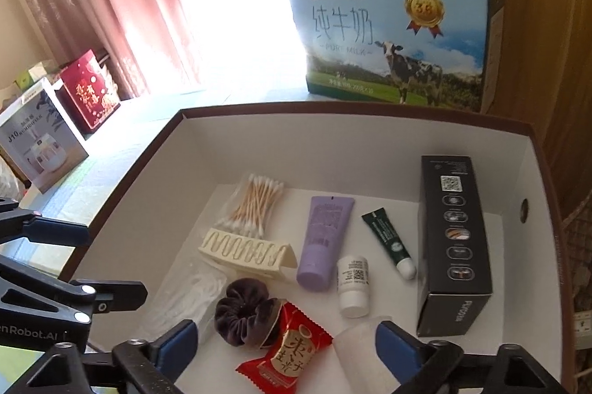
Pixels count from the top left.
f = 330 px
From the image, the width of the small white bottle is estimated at 0.03 meters.
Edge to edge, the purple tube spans 0.03 meters.
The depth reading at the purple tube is 0.33 meters.
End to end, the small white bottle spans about 0.05 meters.
